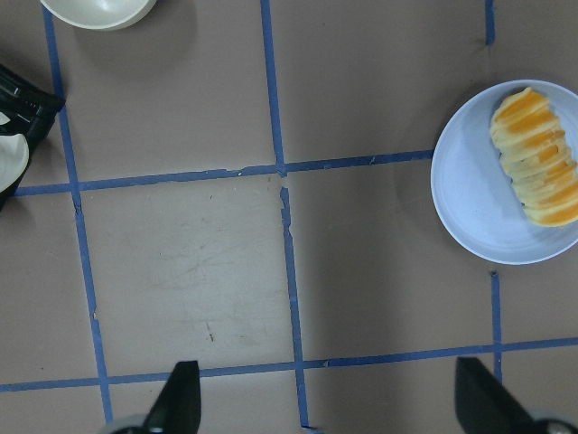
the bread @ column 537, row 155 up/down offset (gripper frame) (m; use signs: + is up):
+0.091
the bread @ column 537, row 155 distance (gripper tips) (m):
0.381
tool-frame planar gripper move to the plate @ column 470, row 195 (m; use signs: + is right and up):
[+0.189, +0.047]
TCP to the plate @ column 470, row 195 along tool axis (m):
0.328
